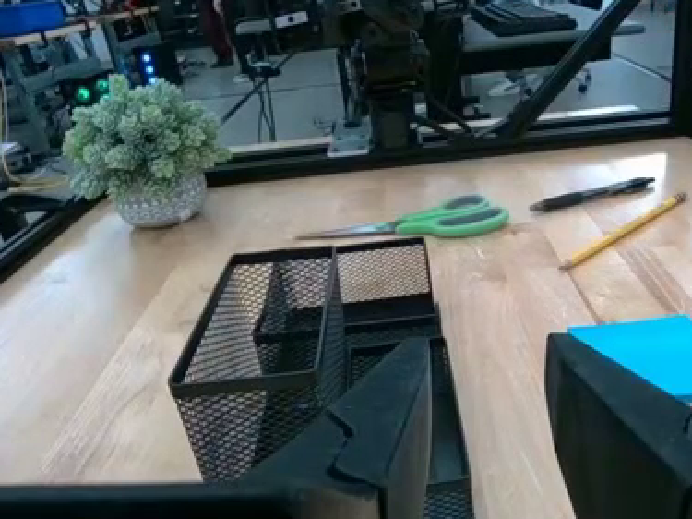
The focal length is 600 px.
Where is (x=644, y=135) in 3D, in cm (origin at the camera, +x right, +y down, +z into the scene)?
(37.1, -15.4, 69.5)

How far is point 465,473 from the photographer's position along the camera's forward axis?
27.9 centimetres

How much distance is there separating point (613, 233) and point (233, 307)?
0.340 meters

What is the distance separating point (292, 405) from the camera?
22.2 centimetres

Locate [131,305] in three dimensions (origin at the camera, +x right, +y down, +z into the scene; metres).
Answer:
(-0.167, 0.036, 0.502)

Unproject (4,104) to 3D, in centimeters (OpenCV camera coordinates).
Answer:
(-224.5, -103.4, 427.5)

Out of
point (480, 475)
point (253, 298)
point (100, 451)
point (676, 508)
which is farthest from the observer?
point (100, 451)

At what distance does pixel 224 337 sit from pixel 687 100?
0.652 metres

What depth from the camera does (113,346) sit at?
0.450 metres

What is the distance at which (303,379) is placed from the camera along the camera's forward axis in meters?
0.215

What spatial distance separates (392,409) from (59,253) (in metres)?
0.619

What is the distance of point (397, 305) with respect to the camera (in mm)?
434

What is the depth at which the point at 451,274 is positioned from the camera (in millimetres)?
468

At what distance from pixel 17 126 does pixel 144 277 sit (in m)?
4.654

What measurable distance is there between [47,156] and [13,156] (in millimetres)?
236

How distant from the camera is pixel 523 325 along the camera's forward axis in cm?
39.0

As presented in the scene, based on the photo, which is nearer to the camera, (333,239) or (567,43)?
(333,239)

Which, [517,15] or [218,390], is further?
[517,15]

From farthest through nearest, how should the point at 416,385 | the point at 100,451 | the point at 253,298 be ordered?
the point at 100,451 > the point at 253,298 > the point at 416,385

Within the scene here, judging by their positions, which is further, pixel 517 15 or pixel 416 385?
pixel 517 15

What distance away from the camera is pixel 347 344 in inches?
15.38

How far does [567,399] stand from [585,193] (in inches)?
20.28

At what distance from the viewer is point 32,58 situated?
4.890m
